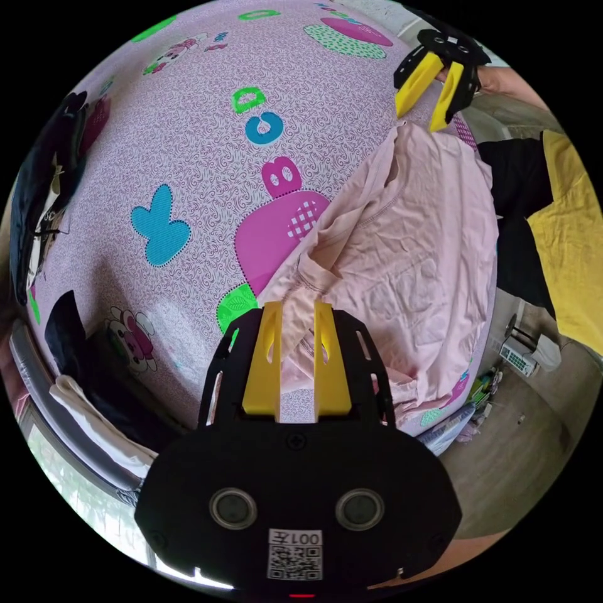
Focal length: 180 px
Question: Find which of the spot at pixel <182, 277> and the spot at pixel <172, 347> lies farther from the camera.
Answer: The spot at pixel <172, 347>.

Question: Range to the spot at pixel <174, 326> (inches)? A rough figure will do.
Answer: Approximately 11 inches.

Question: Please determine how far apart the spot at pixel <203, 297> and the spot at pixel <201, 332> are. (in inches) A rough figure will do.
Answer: Approximately 3 inches.

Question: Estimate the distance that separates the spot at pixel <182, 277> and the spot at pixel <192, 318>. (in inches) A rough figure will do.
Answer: Approximately 3 inches.

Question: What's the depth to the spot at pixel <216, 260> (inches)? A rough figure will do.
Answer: Approximately 10 inches.

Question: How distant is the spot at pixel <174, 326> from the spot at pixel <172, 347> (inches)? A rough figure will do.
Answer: Approximately 2 inches.

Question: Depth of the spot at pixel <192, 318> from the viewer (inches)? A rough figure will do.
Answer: Approximately 11 inches.

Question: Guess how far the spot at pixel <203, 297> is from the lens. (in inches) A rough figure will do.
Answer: Approximately 11 inches.

